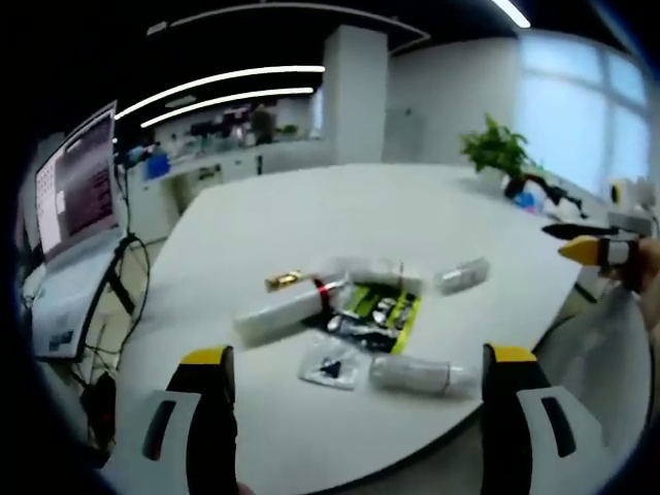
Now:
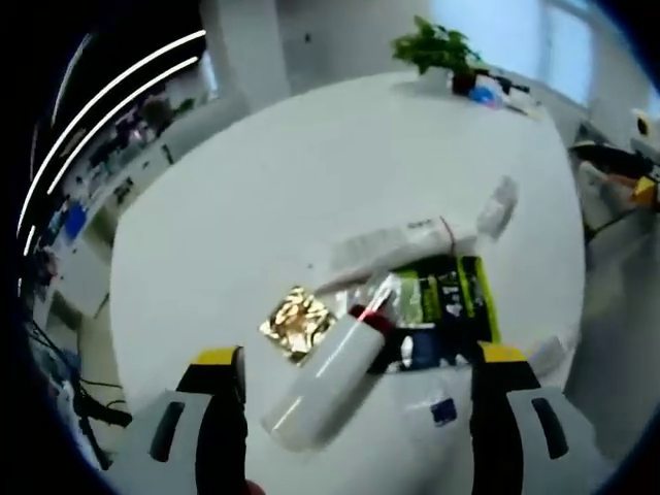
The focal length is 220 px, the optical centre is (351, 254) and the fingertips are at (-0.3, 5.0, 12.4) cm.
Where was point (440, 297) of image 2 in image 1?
[374, 306]
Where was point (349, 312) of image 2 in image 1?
[312, 281]
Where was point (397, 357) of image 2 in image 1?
[326, 323]
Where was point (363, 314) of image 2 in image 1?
[320, 288]
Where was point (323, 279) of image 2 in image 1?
[313, 271]
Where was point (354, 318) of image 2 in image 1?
[314, 286]
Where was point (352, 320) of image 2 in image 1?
[311, 287]
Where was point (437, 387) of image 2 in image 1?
[341, 352]
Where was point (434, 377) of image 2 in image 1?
[343, 345]
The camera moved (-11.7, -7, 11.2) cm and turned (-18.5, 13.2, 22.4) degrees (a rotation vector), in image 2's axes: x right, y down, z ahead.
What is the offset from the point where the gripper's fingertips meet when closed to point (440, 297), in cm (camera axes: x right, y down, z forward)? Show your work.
Match in image 1: (374, 306)
Lens distortion: small
With the camera's turn undone = (374, 306) rotated by (18.5, -13.2, -22.4) degrees = (328, 233)
Disparity in x = 328 − 440 = -112 px
Pixels from centre = 328 − 351 = -23 px
Depth = (focal length × move right − pixels from centre × move ahead) / disparity = (220 × (-11.7) − (-23) × 11.2) / (-112) = (-2574 − (-257.6)) / (-112) = -2316.4 / (-112) = 20.7 cm
Right of the camera ≈ 9.1 cm
Down from the camera ≈ 4.4 cm
Offset = (right, down, depth) − fingertips = (9.1, 4.4, 20.7) − (-0.3, 5.0, 12.4) = (9.4, -0.6, 8.3) cm
Between the fingers? no
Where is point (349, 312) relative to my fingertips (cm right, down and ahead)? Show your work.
Match in image 1: (312, 281)
Lens distortion: small
With the camera's turn undone = (312, 281) rotated by (18.5, -13.2, -22.4) degrees = (258, 235)
Disparity in x = 258 − 349 = -91 px
Pixels from centre = 258 − 351 = -93 px
Depth = (focal length × move right − pixels from centre × move ahead) / disparity = (220 × (-11.7) − (-93) × 11.2) / (-91) = (-2574 − (-1041.6)) / (-91) = -1532.4 / (-91) = 16.8 cm
Right of the camera ≈ -0.2 cm
Down from the camera ≈ 4.6 cm
Offset = (right, down, depth) − fingertips = (-0.2, 4.6, 16.8) − (-0.3, 5.0, 12.4) = (0.1, -0.4, 4.4) cm
Between the fingers? no
